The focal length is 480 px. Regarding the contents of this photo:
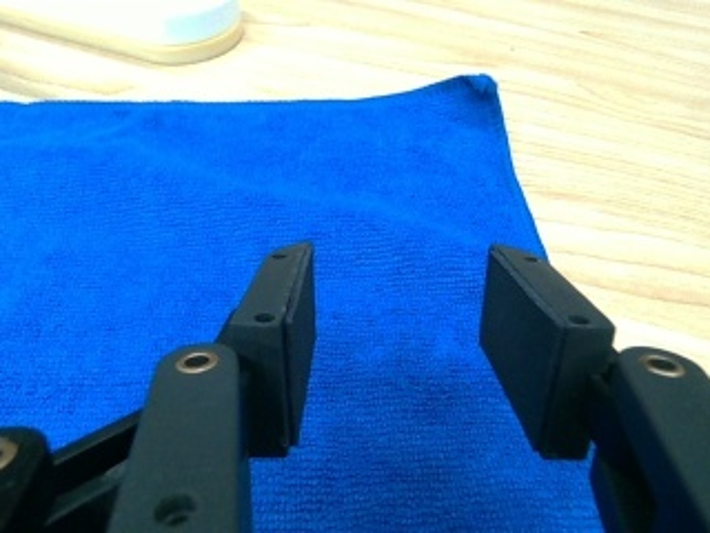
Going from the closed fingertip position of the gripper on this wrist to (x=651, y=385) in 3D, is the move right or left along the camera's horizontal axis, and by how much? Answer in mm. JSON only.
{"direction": "right", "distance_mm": 30}

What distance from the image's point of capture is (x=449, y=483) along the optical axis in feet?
0.453

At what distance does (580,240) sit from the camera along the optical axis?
0.611 ft

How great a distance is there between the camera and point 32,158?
0.210 metres

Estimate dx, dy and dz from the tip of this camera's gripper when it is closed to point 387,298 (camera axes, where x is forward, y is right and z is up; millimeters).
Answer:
(60, 1, -5)

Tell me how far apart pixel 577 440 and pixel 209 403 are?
0.201ft

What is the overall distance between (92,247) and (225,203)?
0.170 ft

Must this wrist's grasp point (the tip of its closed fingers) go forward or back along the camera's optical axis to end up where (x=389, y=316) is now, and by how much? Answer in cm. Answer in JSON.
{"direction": "forward", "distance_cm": 5.6}

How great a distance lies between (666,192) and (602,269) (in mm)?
57

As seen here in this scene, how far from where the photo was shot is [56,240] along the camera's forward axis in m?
0.182

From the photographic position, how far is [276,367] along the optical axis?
0.079 meters

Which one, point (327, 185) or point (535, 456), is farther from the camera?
point (327, 185)

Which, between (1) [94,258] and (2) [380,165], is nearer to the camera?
(1) [94,258]

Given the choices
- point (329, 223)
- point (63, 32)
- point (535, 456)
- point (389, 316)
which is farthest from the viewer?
point (63, 32)

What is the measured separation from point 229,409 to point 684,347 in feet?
0.523

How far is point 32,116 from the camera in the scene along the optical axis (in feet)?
0.747

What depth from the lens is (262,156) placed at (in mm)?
214

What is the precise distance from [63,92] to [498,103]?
21.7cm

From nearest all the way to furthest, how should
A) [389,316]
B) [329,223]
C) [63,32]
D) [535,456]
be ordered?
1. [535,456]
2. [389,316]
3. [329,223]
4. [63,32]

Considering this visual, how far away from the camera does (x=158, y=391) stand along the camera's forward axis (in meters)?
0.066

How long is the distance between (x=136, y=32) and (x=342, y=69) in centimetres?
10.9

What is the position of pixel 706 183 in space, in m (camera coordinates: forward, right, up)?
(0.206, 0.153, 0.036)

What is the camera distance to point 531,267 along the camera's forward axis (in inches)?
3.75

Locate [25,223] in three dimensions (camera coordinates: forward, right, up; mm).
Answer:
(187, -128, 17)

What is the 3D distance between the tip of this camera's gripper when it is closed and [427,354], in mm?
55

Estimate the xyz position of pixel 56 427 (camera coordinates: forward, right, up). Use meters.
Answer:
(0.137, -0.085, -0.046)

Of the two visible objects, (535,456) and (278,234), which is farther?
(278,234)
